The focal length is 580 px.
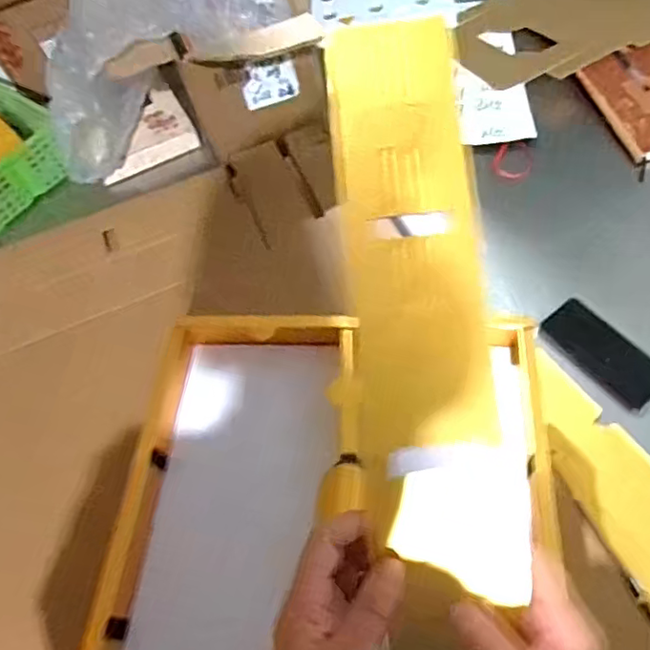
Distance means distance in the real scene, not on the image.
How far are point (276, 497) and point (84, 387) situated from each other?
12.52 inches

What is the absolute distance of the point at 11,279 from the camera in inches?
31.39

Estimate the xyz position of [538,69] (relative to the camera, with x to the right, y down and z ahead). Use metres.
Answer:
(0.375, -0.447, 0.971)

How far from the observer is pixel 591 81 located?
911 mm

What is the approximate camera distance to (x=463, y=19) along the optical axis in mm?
1049

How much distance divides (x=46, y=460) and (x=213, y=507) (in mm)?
281

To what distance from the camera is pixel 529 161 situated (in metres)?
0.935

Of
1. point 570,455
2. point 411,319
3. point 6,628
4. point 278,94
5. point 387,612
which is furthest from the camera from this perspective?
point 278,94

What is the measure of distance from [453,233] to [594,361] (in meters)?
0.440

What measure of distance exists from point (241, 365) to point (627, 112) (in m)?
0.718

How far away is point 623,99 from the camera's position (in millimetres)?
881

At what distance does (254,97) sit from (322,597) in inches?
28.24

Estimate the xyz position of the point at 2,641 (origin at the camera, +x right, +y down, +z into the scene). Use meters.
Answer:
(-0.380, 0.376, 0.744)

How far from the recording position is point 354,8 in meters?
0.953

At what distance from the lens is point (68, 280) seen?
80.5 centimetres

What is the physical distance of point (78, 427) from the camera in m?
0.810

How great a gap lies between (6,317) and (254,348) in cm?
34.7

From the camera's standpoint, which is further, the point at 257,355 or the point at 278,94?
the point at 278,94

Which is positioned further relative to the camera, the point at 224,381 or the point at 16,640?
the point at 16,640

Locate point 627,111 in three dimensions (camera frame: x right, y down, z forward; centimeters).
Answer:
(48.1, -33.9, 87.1)

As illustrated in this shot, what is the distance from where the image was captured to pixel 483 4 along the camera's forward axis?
104.2cm

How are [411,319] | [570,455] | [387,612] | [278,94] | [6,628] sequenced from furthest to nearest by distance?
[278,94], [6,628], [570,455], [411,319], [387,612]

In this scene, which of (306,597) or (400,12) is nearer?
(306,597)
